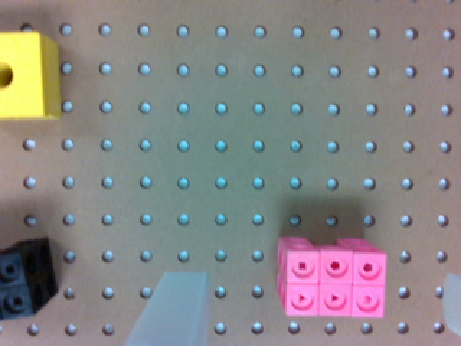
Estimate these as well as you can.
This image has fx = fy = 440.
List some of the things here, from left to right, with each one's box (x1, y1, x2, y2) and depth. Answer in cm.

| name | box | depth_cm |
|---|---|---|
| yellow block | [0, 32, 61, 120] | 26.5 |
| black block | [0, 238, 58, 319] | 26.3 |
| pink block | [278, 238, 320, 284] | 26.3 |
| pink block | [278, 274, 318, 316] | 26.6 |
| pink block | [317, 245, 353, 285] | 26.6 |
| pink block | [318, 284, 352, 316] | 26.7 |
| pink block | [337, 238, 386, 285] | 26.5 |
| pink block | [352, 285, 385, 317] | 26.8 |

